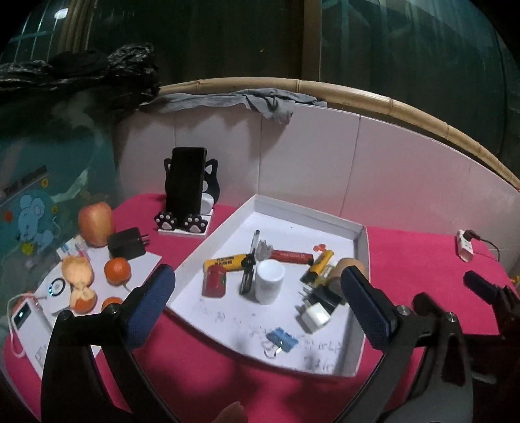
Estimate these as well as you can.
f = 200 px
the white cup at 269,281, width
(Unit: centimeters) I'd estimate 3.3 cm.
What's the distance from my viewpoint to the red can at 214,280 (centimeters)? Approximately 25.3 cm.
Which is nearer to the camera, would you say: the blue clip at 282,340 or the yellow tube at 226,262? The blue clip is the nearer one.
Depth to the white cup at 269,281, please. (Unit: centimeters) That's 22.4 cm.
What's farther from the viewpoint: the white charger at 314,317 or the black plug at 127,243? The black plug sits farther back.
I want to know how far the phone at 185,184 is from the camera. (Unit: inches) Close to 14.5 in.
